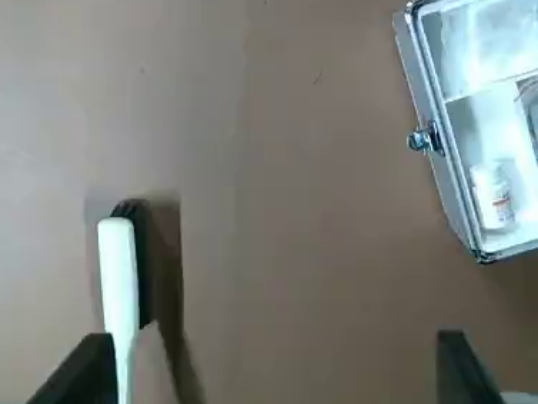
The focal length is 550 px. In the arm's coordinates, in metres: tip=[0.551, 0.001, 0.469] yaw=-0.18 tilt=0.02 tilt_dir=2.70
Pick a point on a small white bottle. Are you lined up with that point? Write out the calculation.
Small white bottle: pixel (488, 176)
Where the gripper would land: (315, 147)
Gap right in the picture: about 0.161 m
Gap up in the picture: about -0.014 m
Picture right, in the arm's axes = (cos(yaw), sin(yaw)) = (cos(-0.18), sin(-0.18)) = (0.984, -0.179)
Picture up, in the arm's axes = (-sin(yaw), cos(yaw)) = (0.179, 0.984)
Move = gap right * picture right + gap up * picture up = 0.161 * (0.984, -0.179) + (-0.014) * (0.179, 0.984) = (0.156, -0.043) m
New position = tip + move = (0.551, 0.001) + (0.156, -0.043) = (0.707, -0.042) m
Distance to move = sqrt(0.156^2 + (-0.043)^2) = 0.162 m
Lined up (within 0.02 m)? 0.162 >= 0.02, so no
